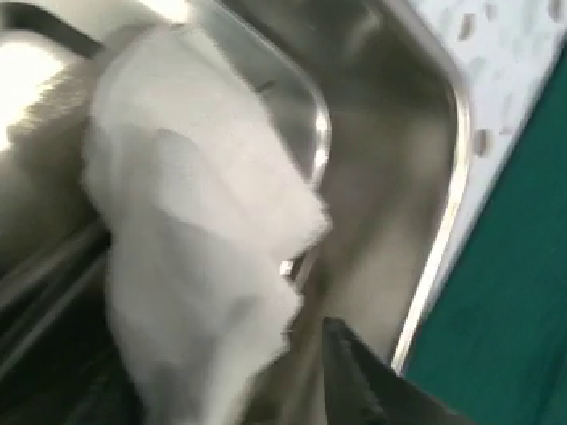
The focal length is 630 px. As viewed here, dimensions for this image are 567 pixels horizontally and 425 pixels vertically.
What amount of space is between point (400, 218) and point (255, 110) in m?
0.06

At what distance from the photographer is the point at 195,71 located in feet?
0.45

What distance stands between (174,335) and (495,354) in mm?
324

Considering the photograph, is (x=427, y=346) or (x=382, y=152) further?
(x=427, y=346)

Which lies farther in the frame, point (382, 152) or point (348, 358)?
point (382, 152)

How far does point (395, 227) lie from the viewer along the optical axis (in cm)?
18.6

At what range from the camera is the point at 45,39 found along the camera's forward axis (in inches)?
4.74

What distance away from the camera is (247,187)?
0.15 m

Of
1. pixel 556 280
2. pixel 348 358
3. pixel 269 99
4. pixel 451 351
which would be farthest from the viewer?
pixel 556 280

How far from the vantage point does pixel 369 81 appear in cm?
17.7

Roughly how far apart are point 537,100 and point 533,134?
21 mm

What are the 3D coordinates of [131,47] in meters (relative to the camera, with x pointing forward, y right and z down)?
(0.132, -0.032, -0.035)

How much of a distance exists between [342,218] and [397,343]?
4.3 centimetres

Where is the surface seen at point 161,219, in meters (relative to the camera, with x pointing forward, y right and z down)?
(0.115, -0.022, 0.001)

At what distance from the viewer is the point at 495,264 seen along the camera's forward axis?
0.36 meters

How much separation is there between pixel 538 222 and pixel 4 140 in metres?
0.36

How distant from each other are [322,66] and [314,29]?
0.72 inches

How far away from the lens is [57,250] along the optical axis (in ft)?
0.43

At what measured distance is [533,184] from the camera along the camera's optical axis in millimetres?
381

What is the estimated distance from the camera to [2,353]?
0.415ft

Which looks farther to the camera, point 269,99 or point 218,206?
point 269,99

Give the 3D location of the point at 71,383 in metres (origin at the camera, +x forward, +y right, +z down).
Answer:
(0.101, -0.034, 0.028)

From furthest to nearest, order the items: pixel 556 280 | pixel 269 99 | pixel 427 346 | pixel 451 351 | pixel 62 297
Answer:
pixel 556 280
pixel 451 351
pixel 427 346
pixel 269 99
pixel 62 297
